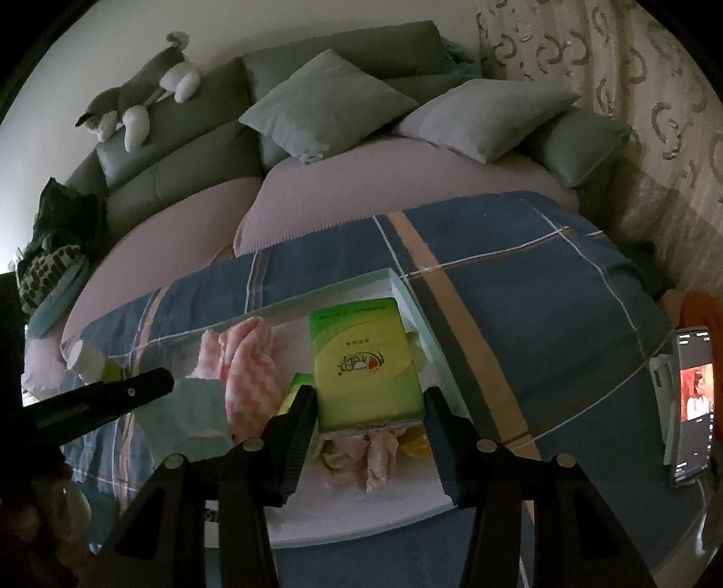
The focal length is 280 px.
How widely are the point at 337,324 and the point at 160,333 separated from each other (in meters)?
0.35

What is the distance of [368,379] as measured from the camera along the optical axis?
11.1 cm

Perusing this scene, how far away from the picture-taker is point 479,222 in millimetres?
353

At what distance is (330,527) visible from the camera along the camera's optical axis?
16.6 centimetres

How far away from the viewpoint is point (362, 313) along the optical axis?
12.5 cm

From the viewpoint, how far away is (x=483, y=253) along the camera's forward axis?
12.28 inches

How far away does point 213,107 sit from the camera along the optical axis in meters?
0.66

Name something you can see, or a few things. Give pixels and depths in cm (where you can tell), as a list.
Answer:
- phone [692, 403]
- green tissue pack [366, 362]: 11.5 cm
- crumpled pink cloth [366, 457]: 17.6 cm

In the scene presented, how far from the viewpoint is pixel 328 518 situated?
17.1 cm

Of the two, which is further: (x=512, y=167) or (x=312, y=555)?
(x=512, y=167)

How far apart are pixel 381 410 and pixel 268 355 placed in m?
0.17

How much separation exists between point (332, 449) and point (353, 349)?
111 millimetres

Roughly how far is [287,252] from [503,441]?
36.0 cm

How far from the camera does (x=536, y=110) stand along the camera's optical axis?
0.39 m

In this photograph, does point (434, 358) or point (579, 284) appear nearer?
point (434, 358)

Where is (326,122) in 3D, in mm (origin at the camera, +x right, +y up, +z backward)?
(-102, 504, -579)

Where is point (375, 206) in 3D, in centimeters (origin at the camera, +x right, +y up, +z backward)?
(1.5, 19.1, -44.5)

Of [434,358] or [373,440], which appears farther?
[434,358]
